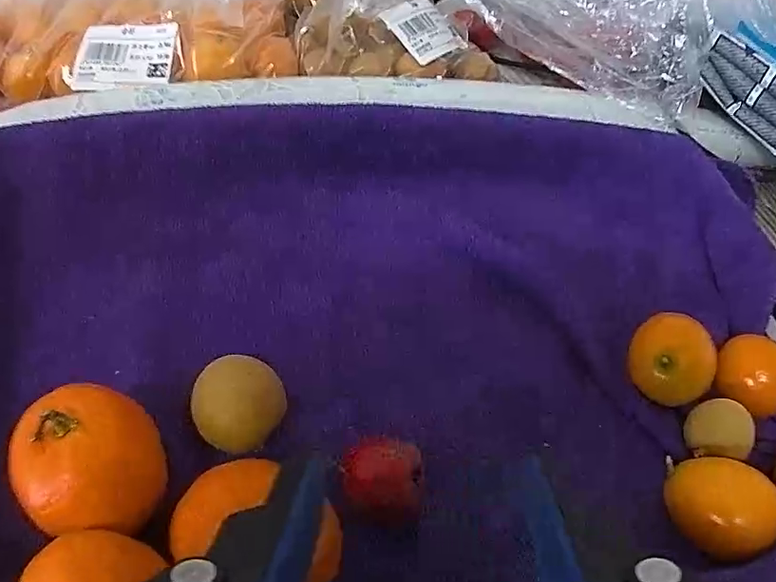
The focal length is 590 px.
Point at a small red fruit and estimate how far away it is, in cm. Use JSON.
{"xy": [378, 475], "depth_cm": 15.0}
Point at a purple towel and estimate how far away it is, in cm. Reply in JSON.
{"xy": [446, 281], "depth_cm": 21.7}
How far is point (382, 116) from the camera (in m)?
0.230
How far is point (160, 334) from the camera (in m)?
0.178
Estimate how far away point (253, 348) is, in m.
0.183
